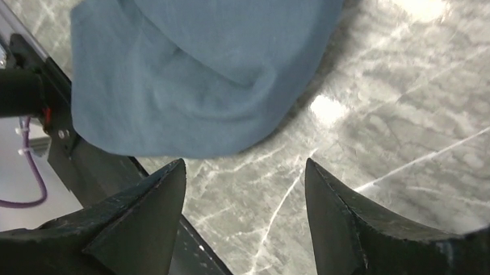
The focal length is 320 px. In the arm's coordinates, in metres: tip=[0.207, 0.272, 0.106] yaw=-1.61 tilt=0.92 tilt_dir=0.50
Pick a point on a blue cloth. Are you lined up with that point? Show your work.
Blue cloth: pixel (201, 34)
Going straight down, the gripper lands at: (322, 141)
Gap right in the image ≈ -0.065 m
Gap up in the image ≈ 0.074 m
Image right, in the arm's axes = (cos(yaw), sin(yaw)) = (cos(-1.61), sin(-1.61)) = (-0.039, -0.999)
Image up, in the arm's axes = (-sin(yaw), cos(yaw)) = (0.999, -0.039)
Move = gap right × image right + gap up × image up = -0.065 × (-0.039, -0.999) + 0.074 × (0.999, -0.039) = (0.076, 0.062) m
Target = tip + move = (0.207, 0.272) + (0.076, 0.062) = (0.283, 0.334) m
Distance to move = √(0.076² + 0.062²) = 0.098 m
Lined up (within 0.02 m)? 0.098 ≥ 0.02, so no
